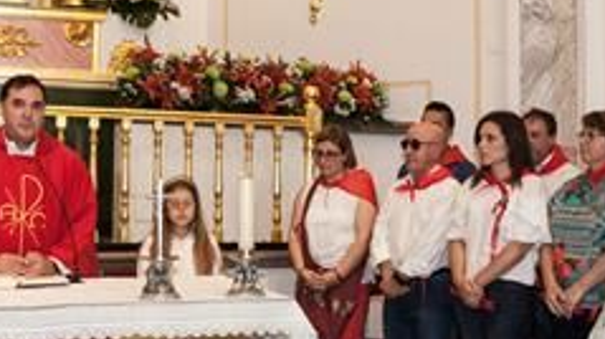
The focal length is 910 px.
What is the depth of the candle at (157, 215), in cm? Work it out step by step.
Edges: (158, 179), (158, 261)
True size ~ 32.7 cm
Size in the image = 261 - 179 = 82 px
Distance = focal length * true size / size in the image = 910 * 32.7 / 82 = 362.9 cm
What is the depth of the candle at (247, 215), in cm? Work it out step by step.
Edges: (247, 174), (246, 257)
True size ~ 33.0 cm
Size in the image = sqrt((247 - 246)**2 + (257 - 174)**2) = 83 px
Distance = focal length * true size / size in the image = 910 * 33.0 / 83 = 361.8 cm
